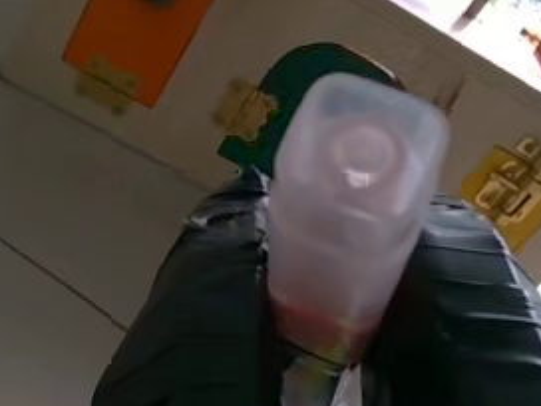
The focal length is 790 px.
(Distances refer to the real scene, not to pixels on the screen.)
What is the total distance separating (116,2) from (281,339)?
0.268 meters

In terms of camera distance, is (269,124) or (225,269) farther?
(269,124)

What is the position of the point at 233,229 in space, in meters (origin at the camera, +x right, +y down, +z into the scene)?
(-0.004, 0.003, 0.077)

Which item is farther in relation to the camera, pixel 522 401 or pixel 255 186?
pixel 255 186

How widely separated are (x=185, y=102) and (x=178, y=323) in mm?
281

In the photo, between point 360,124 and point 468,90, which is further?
point 468,90

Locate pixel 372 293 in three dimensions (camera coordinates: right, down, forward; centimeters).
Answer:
(0.9, 0.8, 7.2)

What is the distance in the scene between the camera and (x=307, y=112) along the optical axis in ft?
0.237

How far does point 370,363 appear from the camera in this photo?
0.261 ft

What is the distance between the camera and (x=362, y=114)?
7.1 centimetres

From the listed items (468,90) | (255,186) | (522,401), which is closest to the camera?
(522,401)

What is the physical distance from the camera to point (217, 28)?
32.1 cm

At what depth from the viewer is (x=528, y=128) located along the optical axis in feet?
1.111

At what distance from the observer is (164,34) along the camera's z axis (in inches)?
12.74

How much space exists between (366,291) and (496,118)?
11.12 inches

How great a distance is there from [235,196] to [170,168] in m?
0.280

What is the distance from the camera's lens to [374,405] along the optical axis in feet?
0.255

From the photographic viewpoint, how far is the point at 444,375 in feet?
0.212

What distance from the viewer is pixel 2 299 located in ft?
0.886

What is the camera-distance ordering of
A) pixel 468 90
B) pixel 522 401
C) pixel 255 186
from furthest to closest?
pixel 468 90 → pixel 255 186 → pixel 522 401

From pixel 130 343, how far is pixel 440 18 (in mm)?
290

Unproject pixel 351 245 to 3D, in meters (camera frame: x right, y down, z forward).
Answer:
(0.007, 0.004, 0.069)
